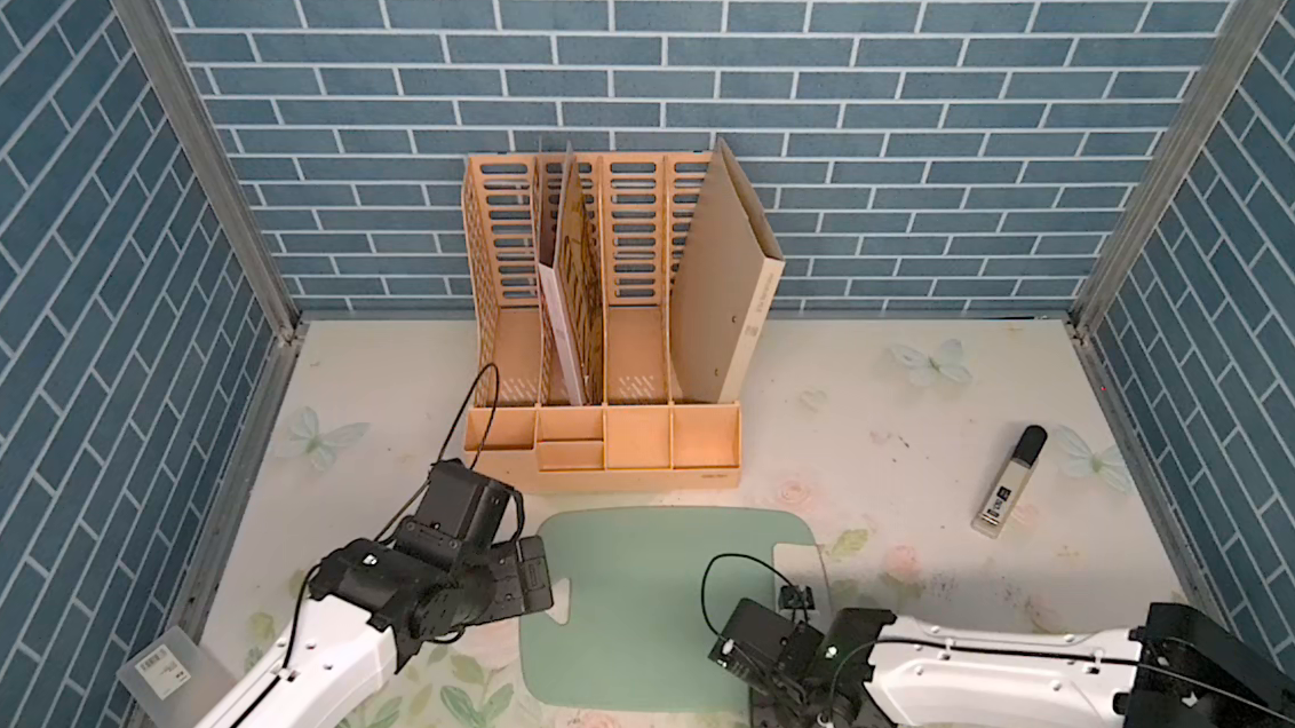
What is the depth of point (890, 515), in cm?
102.5
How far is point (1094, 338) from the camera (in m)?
1.279
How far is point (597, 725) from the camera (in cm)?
86.2
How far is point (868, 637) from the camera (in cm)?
62.0
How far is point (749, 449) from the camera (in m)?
1.088
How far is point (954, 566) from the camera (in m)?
0.985
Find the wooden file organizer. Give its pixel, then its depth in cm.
(571, 303), 92.4 cm
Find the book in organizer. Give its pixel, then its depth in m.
(569, 287), 0.911 m
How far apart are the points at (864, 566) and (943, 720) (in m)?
0.406
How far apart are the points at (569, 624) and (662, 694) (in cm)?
12.9
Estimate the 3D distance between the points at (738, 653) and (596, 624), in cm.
27.5
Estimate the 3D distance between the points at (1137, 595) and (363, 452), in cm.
94.9
